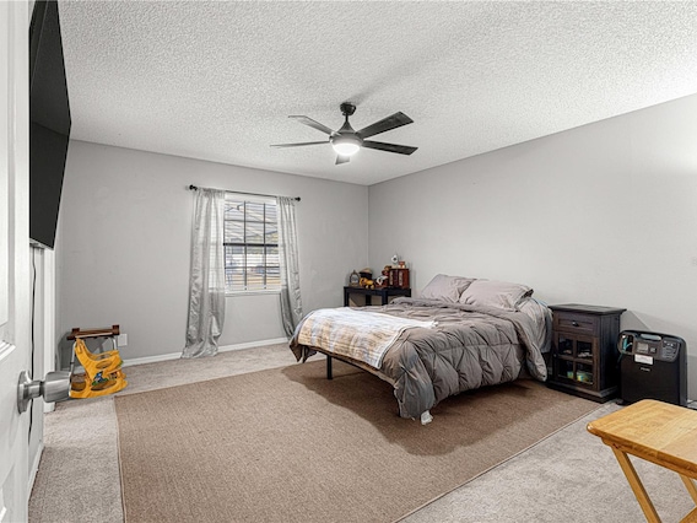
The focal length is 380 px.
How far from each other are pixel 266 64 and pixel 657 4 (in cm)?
230

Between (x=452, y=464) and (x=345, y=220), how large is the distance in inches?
180

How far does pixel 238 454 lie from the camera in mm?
2368

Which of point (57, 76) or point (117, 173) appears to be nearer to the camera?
point (57, 76)

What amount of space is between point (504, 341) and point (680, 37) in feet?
7.76

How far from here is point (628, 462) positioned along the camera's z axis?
1424 millimetres

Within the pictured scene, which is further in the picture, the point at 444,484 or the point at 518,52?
the point at 518,52

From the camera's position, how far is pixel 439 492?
6.53 feet

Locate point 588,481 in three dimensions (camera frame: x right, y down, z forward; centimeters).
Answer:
(131, 120, 210)

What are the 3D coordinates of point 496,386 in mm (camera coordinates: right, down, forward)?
(1408, 1187, 3666)

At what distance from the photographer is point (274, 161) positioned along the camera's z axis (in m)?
5.06

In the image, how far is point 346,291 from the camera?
6.21 meters

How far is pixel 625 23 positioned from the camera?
2.25 m

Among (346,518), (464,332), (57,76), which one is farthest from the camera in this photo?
(464,332)

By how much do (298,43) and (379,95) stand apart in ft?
3.00

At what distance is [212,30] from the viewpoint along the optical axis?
227 cm

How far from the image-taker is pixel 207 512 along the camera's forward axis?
184 centimetres

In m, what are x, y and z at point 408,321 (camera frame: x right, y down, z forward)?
(0.53, 0.53, 3.39)

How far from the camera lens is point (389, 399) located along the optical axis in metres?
3.27

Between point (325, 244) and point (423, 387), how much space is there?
3772 millimetres

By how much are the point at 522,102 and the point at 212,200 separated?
3.74 m

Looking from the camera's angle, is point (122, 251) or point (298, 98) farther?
point (122, 251)

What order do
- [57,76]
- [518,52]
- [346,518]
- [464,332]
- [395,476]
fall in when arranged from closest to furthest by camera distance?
[57,76]
[346,518]
[395,476]
[518,52]
[464,332]
